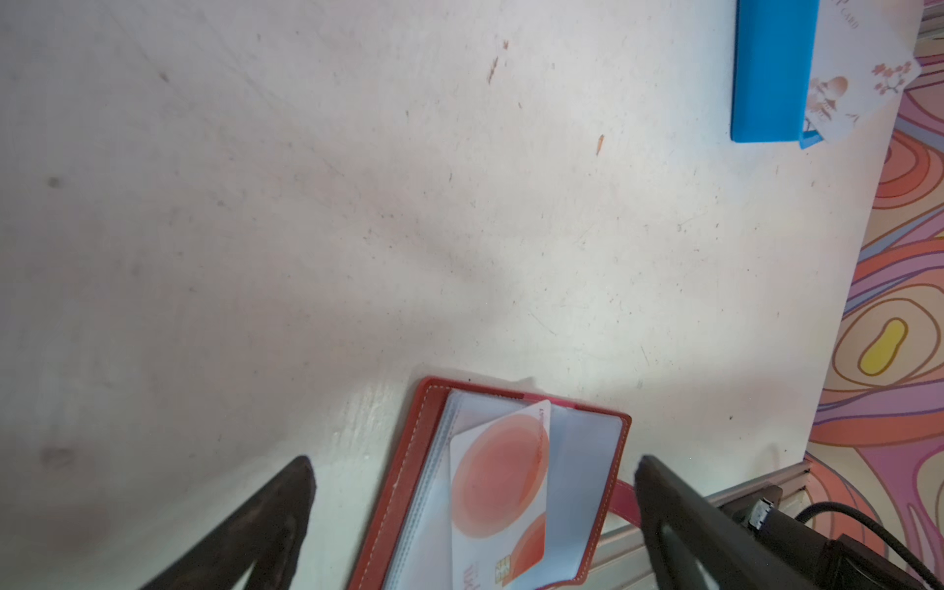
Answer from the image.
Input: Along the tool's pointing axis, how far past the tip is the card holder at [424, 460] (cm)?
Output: About 2.4 centimeters along the axis.
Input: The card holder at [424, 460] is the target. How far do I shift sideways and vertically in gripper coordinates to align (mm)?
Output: The gripper should go 18 millimeters to the left and 23 millimeters down.
